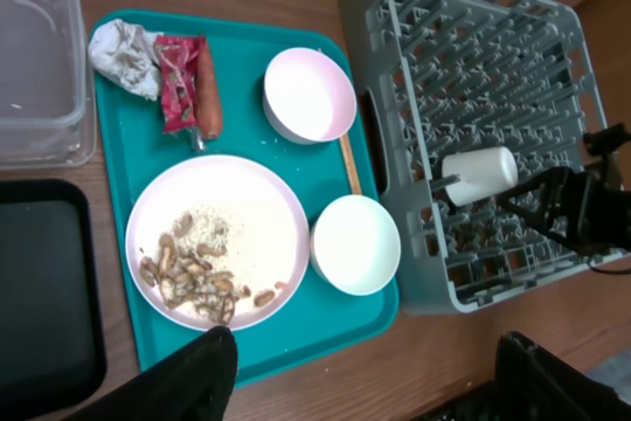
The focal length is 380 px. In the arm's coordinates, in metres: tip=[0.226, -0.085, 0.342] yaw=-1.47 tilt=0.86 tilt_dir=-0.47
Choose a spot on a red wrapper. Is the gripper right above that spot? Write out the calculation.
Red wrapper: pixel (175, 48)
Going straight down, the gripper lands at: (185, 312)
Error right in the image ≈ -0.042 m
Error up in the image ≈ 0.276 m
Image right, in the arm's axes = (cos(yaw), sin(yaw)) = (cos(-1.47), sin(-1.47)) = (0.101, -0.995)
Image up, in the arm's axes = (-sin(yaw), cos(yaw)) = (0.995, 0.101)
Move = error right * image right + error up * image up = -0.042 * (0.101, -0.995) + 0.276 * (0.995, 0.101) = (0.270, 0.070) m
Goal = tip + move = (0.226, -0.085) + (0.270, 0.070) = (0.496, -0.015) m
Length of the move = sqrt(0.270^2 + 0.070^2) = 0.279 m
Lined up (within 0.02 m)? 0.279 >= 0.02, so no
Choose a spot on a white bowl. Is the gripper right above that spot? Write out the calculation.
White bowl: pixel (355, 240)
Going straight down, the gripper lands at: (185, 312)
Error right in the image ≈ 0.187 m
Error up in the image ≈ 0.089 m
Image right, in the arm's axes = (cos(yaw), sin(yaw)) = (cos(-1.47), sin(-1.47)) = (0.101, -0.995)
Image up, in the arm's axes = (-sin(yaw), cos(yaw)) = (0.995, 0.101)
Move = error right * image right + error up * image up = 0.187 * (0.101, -0.995) + 0.089 * (0.995, 0.101) = (0.107, -0.177) m
Goal = tip + move = (0.226, -0.085) + (0.107, -0.177) = (0.333, -0.262) m
Length of the move = sqrt(0.107^2 + (-0.177)^2) = 0.207 m
Lined up (within 0.02 m)? 0.207 >= 0.02, so no
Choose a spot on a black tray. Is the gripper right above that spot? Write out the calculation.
Black tray: pixel (48, 349)
Going straight down, the gripper lands at: (185, 312)
Error right in the image ≈ -0.104 m
Error up in the image ≈ -0.031 m
Image right, in the arm's axes = (cos(yaw), sin(yaw)) = (cos(-1.47), sin(-1.47)) = (0.101, -0.995)
Image up, in the arm's axes = (-sin(yaw), cos(yaw)) = (0.995, 0.101)
Move = error right * image right + error up * image up = -0.104 * (0.101, -0.995) + (-0.031) * (0.995, 0.101) = (-0.041, 0.100) m
Goal = tip + move = (0.226, -0.085) + (-0.041, 0.100) = (0.185, 0.015) m
Length of the move = sqrt((-0.041)^2 + 0.100^2) = 0.108 m
Lined up (within 0.02 m)? 0.108 >= 0.02, so no
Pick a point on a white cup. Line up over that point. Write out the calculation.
White cup: pixel (485, 167)
Going straight down, the gripper lands at: (185, 312)
Error right in the image ≈ 0.302 m
Error up in the image ≈ 0.174 m
Image right, in the arm's axes = (cos(yaw), sin(yaw)) = (cos(-1.47), sin(-1.47)) = (0.101, -0.995)
Image up, in the arm's axes = (-sin(yaw), cos(yaw)) = (0.995, 0.101)
Move = error right * image right + error up * image up = 0.302 * (0.101, -0.995) + 0.174 * (0.995, 0.101) = (0.204, -0.283) m
Goal = tip + move = (0.226, -0.085) + (0.204, -0.283) = (0.430, -0.368) m
Length of the move = sqrt(0.204^2 + (-0.283)^2) = 0.349 m
Already lined up (within 0.02 m)? 0.349 >= 0.02, so no
